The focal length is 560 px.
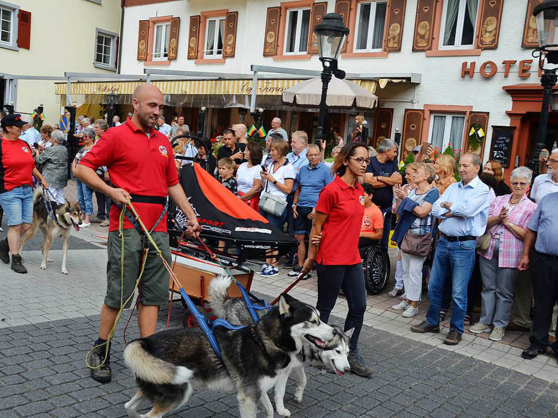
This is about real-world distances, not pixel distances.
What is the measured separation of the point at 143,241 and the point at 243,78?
43.5 ft

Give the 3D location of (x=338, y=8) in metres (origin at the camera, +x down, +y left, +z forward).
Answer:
(-6.48, -1.91, 18.23)

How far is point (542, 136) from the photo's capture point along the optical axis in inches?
317

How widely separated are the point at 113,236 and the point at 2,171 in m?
4.30

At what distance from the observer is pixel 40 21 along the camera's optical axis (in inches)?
1059

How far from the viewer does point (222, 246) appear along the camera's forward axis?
628cm

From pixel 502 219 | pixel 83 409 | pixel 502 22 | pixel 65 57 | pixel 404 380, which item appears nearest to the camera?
pixel 83 409

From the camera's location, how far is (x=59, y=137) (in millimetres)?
11102

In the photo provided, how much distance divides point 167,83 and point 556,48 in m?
13.7

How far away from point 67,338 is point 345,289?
2.74 meters

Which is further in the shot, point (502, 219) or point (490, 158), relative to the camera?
point (490, 158)

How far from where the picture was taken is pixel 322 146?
10.4m

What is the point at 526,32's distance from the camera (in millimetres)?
13992

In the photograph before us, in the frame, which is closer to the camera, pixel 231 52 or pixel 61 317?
pixel 61 317

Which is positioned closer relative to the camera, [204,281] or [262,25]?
[204,281]

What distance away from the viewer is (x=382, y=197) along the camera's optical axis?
9070mm

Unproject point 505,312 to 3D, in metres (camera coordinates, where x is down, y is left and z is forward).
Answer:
(1.26, -2.75, 6.85)

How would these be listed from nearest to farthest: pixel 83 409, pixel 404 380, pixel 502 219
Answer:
pixel 83 409, pixel 404 380, pixel 502 219

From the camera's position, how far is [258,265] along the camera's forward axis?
6434mm

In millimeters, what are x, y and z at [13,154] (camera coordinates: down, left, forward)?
(-761, 3728, 7906)

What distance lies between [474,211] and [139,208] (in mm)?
3777

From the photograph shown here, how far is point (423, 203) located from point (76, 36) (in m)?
25.7

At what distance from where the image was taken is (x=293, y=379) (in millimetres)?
5117
